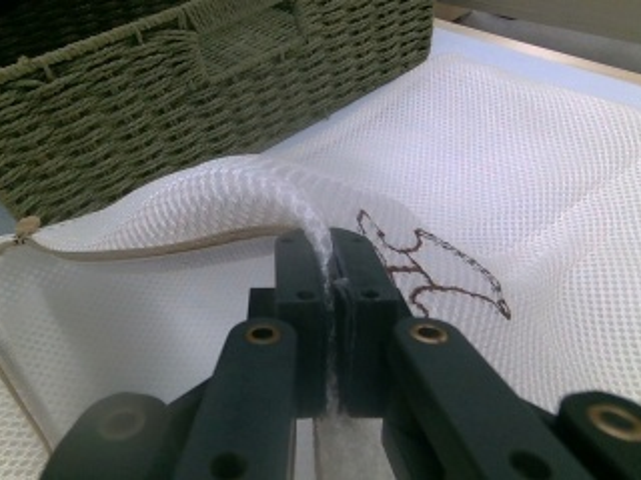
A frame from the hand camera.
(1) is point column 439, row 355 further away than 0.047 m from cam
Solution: Yes
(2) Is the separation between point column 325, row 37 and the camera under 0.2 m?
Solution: No
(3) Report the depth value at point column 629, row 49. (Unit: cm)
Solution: Looks like 126.7 cm.
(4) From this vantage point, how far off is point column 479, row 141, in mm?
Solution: 331 mm, roughly.
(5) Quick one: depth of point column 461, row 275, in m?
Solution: It's roughly 0.243 m from the lens.
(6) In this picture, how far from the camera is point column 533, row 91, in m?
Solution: Depth: 0.363 m.
